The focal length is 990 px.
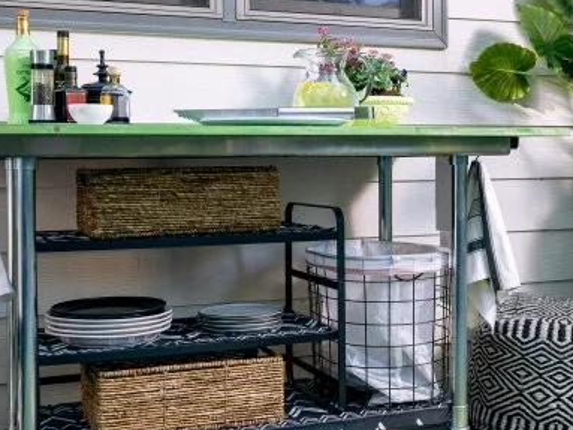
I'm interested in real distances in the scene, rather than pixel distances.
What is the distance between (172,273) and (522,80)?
4.25ft

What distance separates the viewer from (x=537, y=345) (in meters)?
2.76

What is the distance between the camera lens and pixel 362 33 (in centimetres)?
306

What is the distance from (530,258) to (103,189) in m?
1.60

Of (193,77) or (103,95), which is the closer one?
(103,95)

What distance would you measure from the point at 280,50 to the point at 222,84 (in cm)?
21

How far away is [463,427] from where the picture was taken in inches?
101

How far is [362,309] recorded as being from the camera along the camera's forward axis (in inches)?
103

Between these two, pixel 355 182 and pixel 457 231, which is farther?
pixel 355 182

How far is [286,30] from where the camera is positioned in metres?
2.96

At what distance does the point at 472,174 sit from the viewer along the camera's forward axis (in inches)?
103

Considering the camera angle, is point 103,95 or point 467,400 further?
point 467,400

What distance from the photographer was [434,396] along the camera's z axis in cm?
266

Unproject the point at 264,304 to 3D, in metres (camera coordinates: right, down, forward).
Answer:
(-0.06, 0.25, 2.73)

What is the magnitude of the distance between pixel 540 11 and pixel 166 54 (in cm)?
122

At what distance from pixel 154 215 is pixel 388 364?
0.74 meters

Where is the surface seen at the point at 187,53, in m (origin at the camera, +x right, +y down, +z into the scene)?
(-0.28, -0.46, 2.86)

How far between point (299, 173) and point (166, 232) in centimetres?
70

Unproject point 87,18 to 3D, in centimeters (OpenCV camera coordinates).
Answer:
(-55, -54, 276)

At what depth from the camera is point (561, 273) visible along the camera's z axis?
3397 mm

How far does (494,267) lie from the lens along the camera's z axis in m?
2.57
